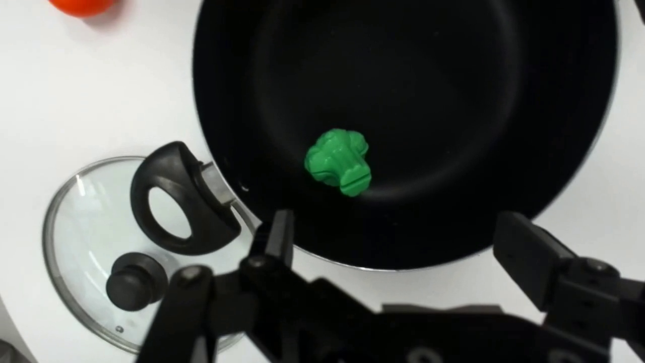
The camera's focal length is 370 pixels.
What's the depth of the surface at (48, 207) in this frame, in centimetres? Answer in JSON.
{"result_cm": 39.9}
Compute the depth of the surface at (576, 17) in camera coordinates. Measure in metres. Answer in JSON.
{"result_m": 0.247}
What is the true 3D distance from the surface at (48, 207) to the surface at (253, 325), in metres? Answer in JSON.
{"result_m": 0.393}
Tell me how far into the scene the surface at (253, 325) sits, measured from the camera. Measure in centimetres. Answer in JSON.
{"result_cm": 11.6}
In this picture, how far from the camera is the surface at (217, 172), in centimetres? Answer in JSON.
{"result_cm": 25.3}
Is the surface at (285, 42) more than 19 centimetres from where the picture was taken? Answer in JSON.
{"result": true}
